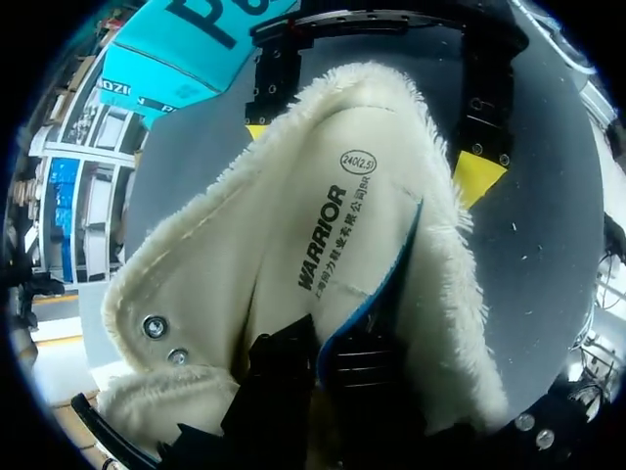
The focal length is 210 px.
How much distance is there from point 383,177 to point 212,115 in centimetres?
20.3

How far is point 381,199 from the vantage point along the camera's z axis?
81mm

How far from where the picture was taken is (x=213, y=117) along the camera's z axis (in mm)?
175

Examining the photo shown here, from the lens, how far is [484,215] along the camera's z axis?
0.082 metres

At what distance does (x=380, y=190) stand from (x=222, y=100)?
0.204 meters

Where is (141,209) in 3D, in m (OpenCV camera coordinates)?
(-0.300, -0.051, 0.255)

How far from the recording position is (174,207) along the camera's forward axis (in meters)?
0.196

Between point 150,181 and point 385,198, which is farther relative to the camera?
point 150,181

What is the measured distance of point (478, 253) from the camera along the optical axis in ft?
0.276

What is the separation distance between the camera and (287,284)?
0.091 meters

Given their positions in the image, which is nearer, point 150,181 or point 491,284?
point 491,284

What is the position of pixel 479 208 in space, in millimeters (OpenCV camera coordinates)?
(86, -16, 84)

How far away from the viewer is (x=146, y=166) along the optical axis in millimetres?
254

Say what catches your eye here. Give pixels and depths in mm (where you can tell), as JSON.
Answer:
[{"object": "shoe", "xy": [197, 275]}, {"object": "pale printed insole", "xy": [333, 225], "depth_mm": 86}]

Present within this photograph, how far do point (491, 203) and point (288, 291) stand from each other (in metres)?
0.115

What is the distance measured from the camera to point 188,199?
0.183 metres

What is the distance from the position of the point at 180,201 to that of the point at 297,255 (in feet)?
0.596

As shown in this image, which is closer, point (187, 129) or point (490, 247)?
point (490, 247)
